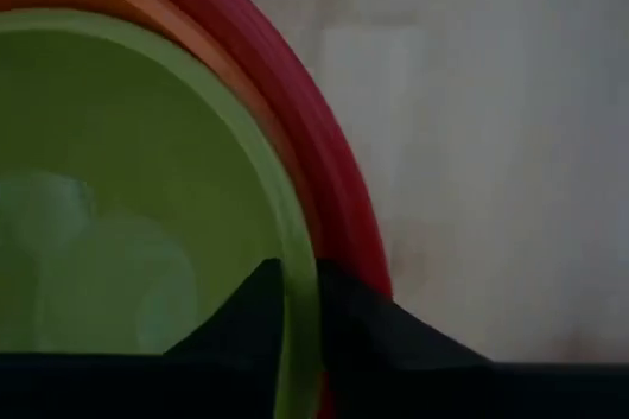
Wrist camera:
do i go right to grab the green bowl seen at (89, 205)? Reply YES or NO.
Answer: NO
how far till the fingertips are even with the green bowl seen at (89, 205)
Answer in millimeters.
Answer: 44
